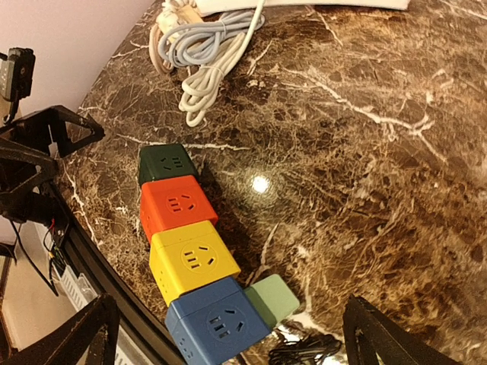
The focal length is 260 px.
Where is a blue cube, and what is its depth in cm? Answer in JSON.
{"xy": [214, 323], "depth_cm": 16.9}
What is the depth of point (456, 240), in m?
0.175
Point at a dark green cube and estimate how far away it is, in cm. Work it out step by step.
Location: (164, 161)
Opposite edges: (139, 166), (190, 160)
Apparent size = sqrt((190 - 139)^2 + (166 - 160)^2) = 51 px
Real size: about 5.8 cm
Depth = focal length * real size / apparent size = 260 * 5.8 / 51 = 29.6 cm
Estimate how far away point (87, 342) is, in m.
0.061
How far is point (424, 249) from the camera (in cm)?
18.9
